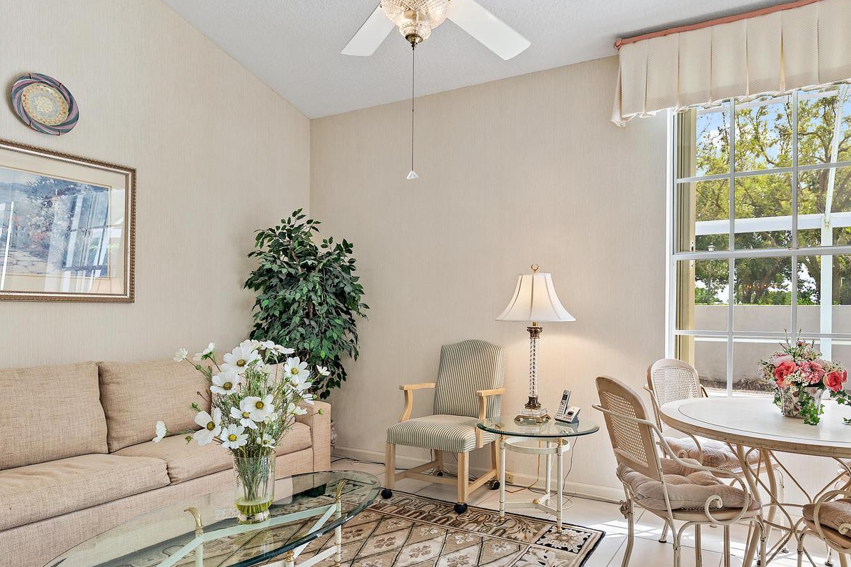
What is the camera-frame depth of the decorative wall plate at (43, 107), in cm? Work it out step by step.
Edges: (10, 105), (77, 105)
Physical size across the line of sight ≈ 34.8 cm
Apparent size = 77 - 10 = 67 px
Focal length ≈ 550 px
Depth = focal length * physical size / apparent size = 550 * 34.8 / 67 = 285.7 cm
